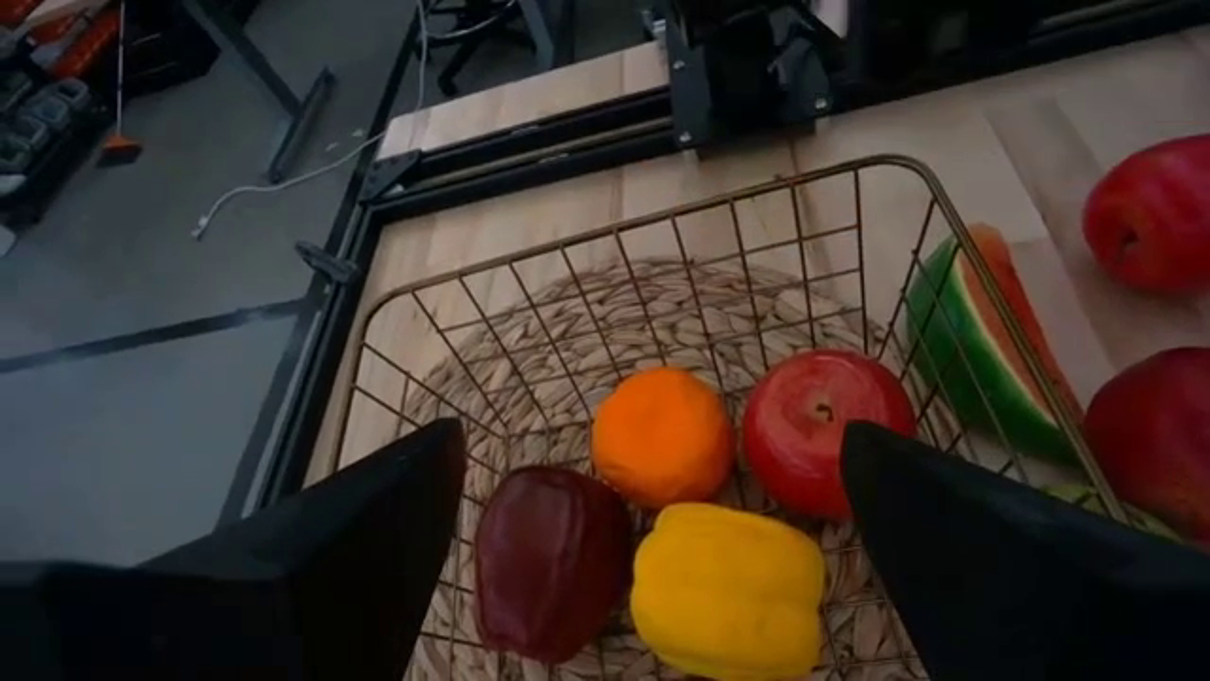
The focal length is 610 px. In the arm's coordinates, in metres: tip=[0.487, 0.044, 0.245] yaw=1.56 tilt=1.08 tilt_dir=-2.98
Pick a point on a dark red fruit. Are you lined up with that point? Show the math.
Dark red fruit: at (551, 560)
Spot straight below the gripper: below the picture
Gap right in the picture ≈ -0.094 m
Gap up in the picture ≈ 0.051 m
Picture right, in the arm's axes = (cos(yaw), sin(yaw)) = (cos(1.56), sin(1.56)) = (0.011, 1.000)
Picture up, in the arm's axes = (-sin(yaw), cos(yaw)) = (-1.000, 0.011)
Move = gap right * picture right + gap up * picture up = -0.094 * (0.011, 1.000) + 0.051 * (-1.000, 0.011) = (-0.052, -0.093) m
Goal = tip + move = (0.487, 0.044) + (-0.052, -0.093) = (0.435, -0.049) m
Length of the move = sqrt((-0.052)^2 + (-0.093)^2) = 0.107 m
Lined up (within 0.02 m)? 0.107 >= 0.02, so no
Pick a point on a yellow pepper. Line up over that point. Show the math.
Yellow pepper: at (728, 591)
Spot straight below the gripper: below the picture
Gap right in the picture ≈ -0.014 m
Gap up in the picture ≈ 0.030 m
Picture right, in the arm's axes = (cos(yaw), sin(yaw)) = (cos(1.56), sin(1.56)) = (0.011, 1.000)
Picture up, in the arm's axes = (-sin(yaw), cos(yaw)) = (-1.000, 0.011)
Move = gap right * picture right + gap up * picture up = -0.014 * (0.011, 1.000) + 0.030 * (-1.000, 0.011) = (-0.030, -0.014) m
Goal = tip + move = (0.487, 0.044) + (-0.030, -0.014) = (0.457, 0.030) m
Length of the move = sqrt((-0.030)^2 + (-0.014)^2) = 0.033 m
Already lined up (within 0.02 m)? 0.033 >= 0.02, so no
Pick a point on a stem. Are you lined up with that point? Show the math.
Stem: at (825, 413)
Spot straight below the gripper: below the picture
Gap right in the picture ≈ 0.039 m
Gap up in the picture ≈ 0.097 m
Picture right, in the arm's axes = (cos(yaw), sin(yaw)) = (cos(1.56), sin(1.56)) = (0.011, 1.000)
Picture up, in the arm's axes = (-sin(yaw), cos(yaw)) = (-1.000, 0.011)
Move = gap right * picture right + gap up * picture up = 0.039 * (0.011, 1.000) + 0.097 * (-1.000, 0.011) = (-0.097, 0.040) m
Goal = tip + move = (0.487, 0.044) + (-0.097, 0.040) = (0.390, 0.084) m
Length of the move = sqrt((-0.097)^2 + 0.040^2) = 0.105 m
Lined up (within 0.02 m)? 0.105 >= 0.02, so no
